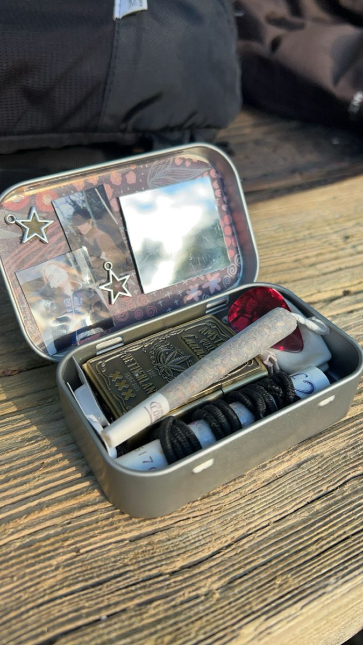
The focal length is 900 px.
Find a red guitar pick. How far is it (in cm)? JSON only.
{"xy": [258, 309], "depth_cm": 31.0}
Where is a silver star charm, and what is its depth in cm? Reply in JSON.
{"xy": [31, 226], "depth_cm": 29.6}
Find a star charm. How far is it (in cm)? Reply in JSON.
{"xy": [113, 286], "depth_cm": 30.9}
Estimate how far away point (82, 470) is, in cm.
28.1
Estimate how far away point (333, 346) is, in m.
0.298
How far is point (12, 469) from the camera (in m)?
0.280
